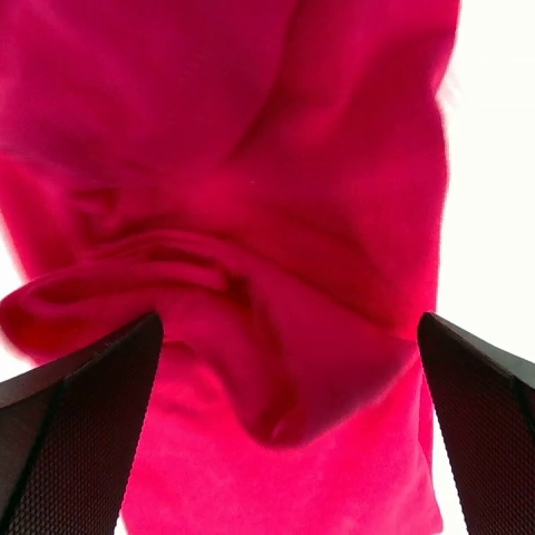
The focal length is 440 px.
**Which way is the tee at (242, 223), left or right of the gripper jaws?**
Left.

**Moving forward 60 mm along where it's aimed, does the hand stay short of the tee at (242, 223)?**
No.

